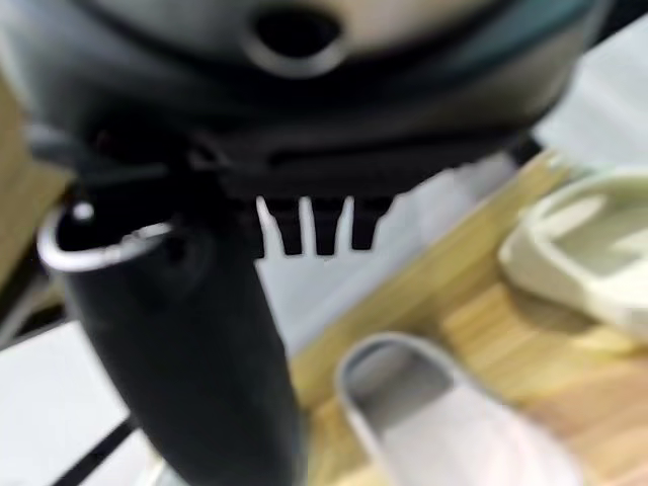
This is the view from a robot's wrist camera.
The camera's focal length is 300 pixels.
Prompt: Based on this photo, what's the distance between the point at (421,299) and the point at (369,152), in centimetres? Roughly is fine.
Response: 29 cm

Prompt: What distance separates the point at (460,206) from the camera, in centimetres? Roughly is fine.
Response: 33 cm

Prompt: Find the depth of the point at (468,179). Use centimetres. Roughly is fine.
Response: 32 cm

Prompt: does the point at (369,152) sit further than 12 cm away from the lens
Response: No

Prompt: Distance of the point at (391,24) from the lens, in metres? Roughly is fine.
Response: 0.04 m

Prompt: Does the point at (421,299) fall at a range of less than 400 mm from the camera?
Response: Yes

